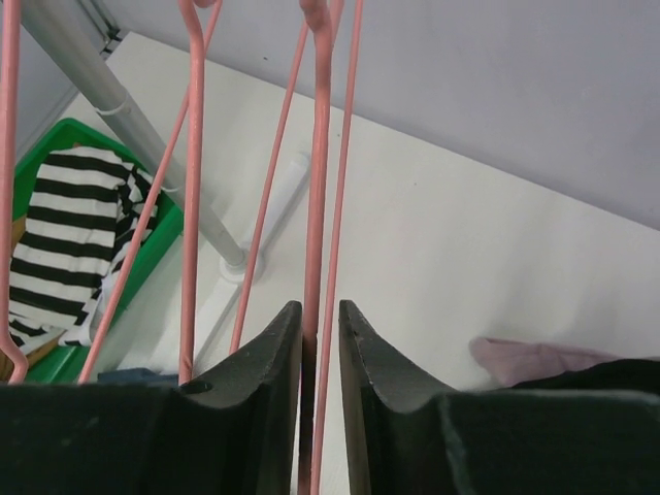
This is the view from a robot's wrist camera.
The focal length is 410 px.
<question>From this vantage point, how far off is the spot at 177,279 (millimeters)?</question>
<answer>561 millimeters.</answer>
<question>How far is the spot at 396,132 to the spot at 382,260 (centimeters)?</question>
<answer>Best guess: 21.0 centimeters.</answer>
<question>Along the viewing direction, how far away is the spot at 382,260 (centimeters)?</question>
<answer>Roughly 56.0 centimeters.</answer>
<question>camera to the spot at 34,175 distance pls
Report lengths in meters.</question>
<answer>About 0.571 meters from the camera.</answer>
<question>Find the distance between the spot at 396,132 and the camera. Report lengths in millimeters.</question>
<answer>Somewhere near 626 millimeters.</answer>
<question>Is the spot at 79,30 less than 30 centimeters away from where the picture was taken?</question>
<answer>Yes</answer>
